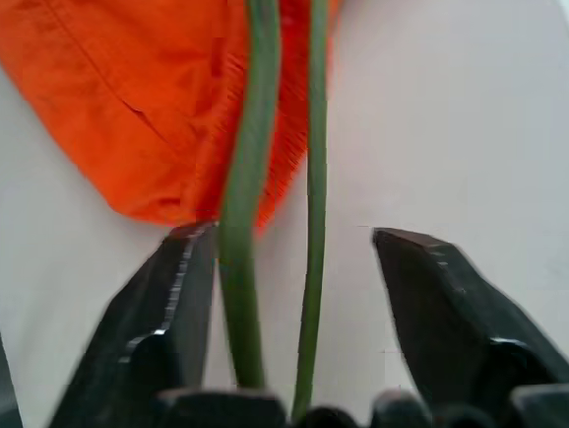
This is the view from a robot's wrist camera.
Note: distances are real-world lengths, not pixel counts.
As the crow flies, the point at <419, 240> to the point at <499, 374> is 0.029 m.
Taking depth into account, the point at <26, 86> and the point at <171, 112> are 0.073 m apart.
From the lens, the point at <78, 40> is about 0.175 m away.
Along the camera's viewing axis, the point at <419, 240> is 0.083 m out.
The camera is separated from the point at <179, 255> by 0.072 m.
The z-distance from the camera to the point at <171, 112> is 0.165 m.
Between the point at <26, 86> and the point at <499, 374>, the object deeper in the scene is the point at <26, 86>.
